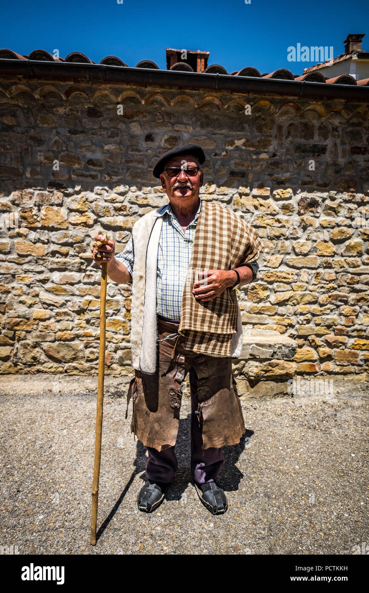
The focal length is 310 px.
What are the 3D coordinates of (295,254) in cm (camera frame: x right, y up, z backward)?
(134, 50, -374)

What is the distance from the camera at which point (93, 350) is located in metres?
3.78

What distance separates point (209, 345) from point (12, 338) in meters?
2.97

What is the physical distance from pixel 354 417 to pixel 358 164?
2.86 metres

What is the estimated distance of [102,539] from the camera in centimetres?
179

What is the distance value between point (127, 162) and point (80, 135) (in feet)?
1.94

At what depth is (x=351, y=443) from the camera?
2773mm

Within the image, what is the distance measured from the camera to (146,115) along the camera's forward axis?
3.47 meters

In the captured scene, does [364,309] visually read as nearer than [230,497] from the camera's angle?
No

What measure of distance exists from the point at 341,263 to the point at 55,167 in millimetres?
3526

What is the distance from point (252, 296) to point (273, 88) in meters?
2.17

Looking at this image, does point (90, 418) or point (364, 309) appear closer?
point (90, 418)

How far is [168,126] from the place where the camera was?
350cm

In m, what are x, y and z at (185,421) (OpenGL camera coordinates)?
(0.01, -1.24, -3.09)

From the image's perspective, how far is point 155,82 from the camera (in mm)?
3082

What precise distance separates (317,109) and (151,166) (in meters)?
1.96

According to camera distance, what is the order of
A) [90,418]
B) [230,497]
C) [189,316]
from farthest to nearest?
[90,418] > [230,497] > [189,316]

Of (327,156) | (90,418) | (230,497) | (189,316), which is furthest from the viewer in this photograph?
(327,156)

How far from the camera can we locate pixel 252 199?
3633mm

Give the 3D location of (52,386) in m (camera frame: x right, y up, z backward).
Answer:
(-1.53, -1.04, -3.62)

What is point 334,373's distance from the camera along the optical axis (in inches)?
155

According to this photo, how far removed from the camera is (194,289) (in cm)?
174

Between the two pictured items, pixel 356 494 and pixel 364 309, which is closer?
pixel 356 494
